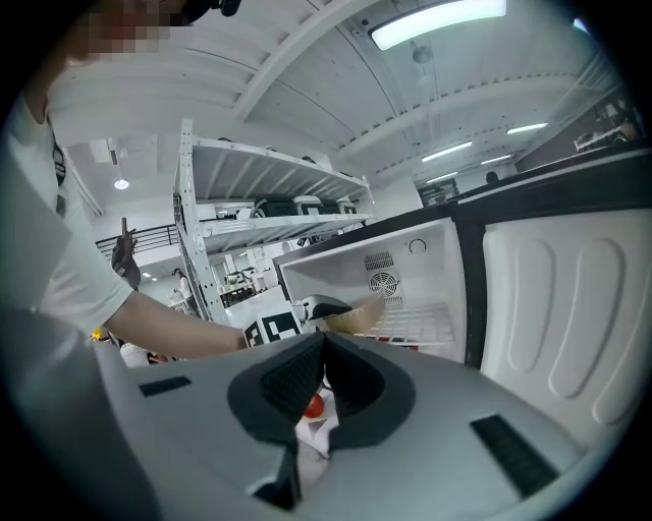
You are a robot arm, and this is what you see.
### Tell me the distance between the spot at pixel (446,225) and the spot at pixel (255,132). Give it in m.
approximately 2.041 metres

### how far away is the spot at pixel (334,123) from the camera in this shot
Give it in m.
approximately 1.810 metres

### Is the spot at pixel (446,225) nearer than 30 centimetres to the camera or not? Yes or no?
yes

